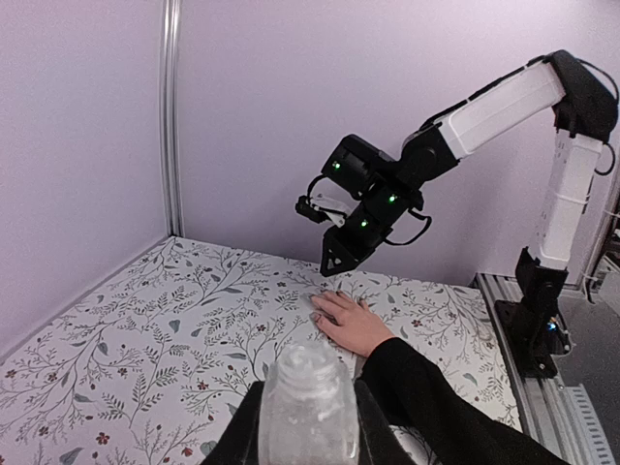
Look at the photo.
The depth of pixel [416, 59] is 21.6 inches.
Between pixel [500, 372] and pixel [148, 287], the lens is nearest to pixel [500, 372].
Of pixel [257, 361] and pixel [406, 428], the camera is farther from pixel [257, 361].
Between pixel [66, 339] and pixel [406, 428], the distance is 19.3 inches.
